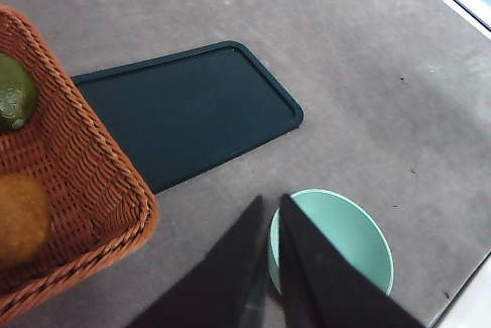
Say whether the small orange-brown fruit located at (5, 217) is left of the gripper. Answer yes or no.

Yes

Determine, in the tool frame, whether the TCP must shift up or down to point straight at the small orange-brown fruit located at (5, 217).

down

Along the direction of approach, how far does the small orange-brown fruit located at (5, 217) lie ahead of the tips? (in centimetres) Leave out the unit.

16.7

